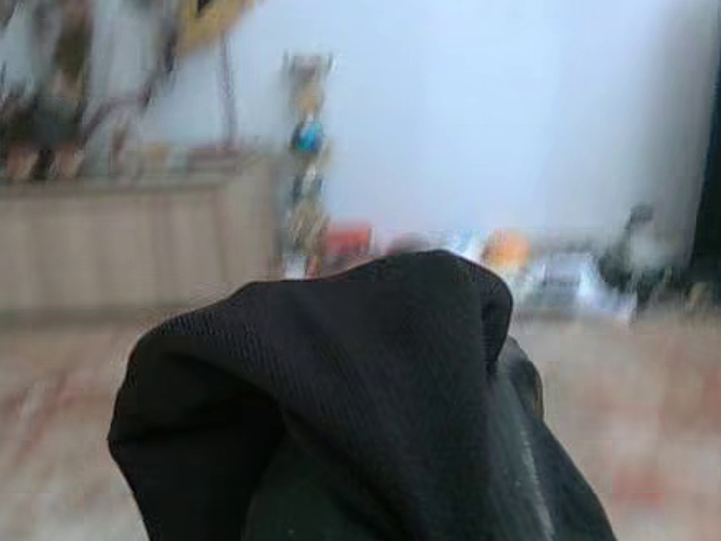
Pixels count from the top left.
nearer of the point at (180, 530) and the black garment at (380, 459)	The black garment at (380, 459)
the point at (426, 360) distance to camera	2.6 inches
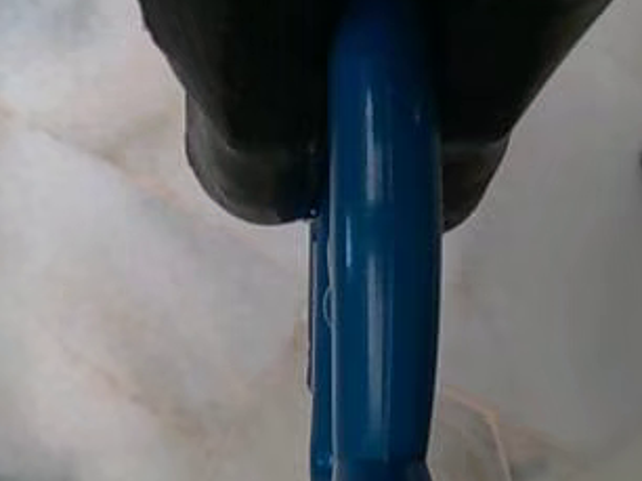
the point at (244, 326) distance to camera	25.2 inches
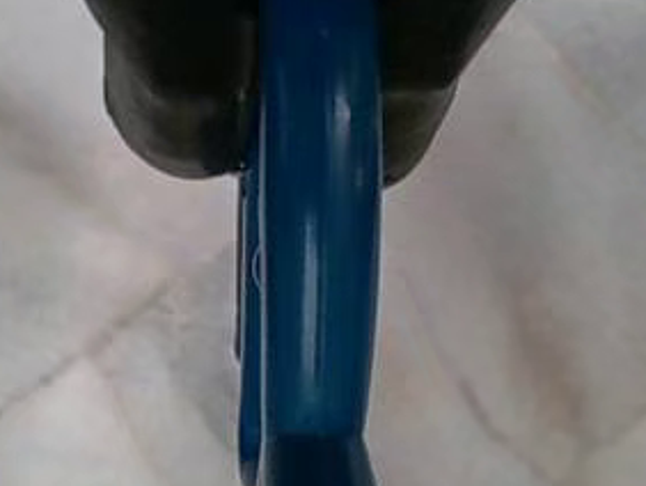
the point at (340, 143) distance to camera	2.5 inches
